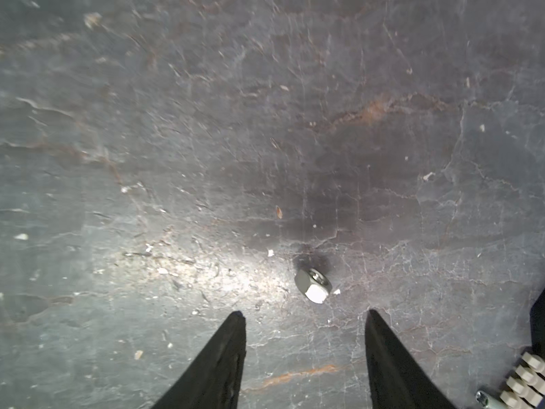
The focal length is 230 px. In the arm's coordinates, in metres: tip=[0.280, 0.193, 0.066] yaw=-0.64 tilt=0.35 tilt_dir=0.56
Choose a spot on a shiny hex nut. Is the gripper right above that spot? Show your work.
Shiny hex nut: pixel (312, 284)
Spot straight below the gripper: (293, 276)
Offset right in the picture ≈ 0.011 m
Offset up in the picture ≈ -0.001 m
Picture right, in the arm's axes = (cos(yaw), sin(yaw)) = (cos(-0.64), sin(-0.64)) = (0.802, -0.597)
Picture up, in the arm's axes = (-sin(yaw), cos(yaw)) = (0.597, 0.802)
Move = offset right × picture right + offset up × picture up = 0.011 × (0.802, -0.597) + (-0.001) × (0.597, 0.802) = (0.008, -0.007) m
Goal = tip + move = (0.280, 0.193) + (0.008, -0.007) = (0.288, 0.186) m
Distance to move = √(0.008² + (-0.007)²) = 0.011 m
Lined up (within 0.02 m)? 0.011 < 0.02, so yes
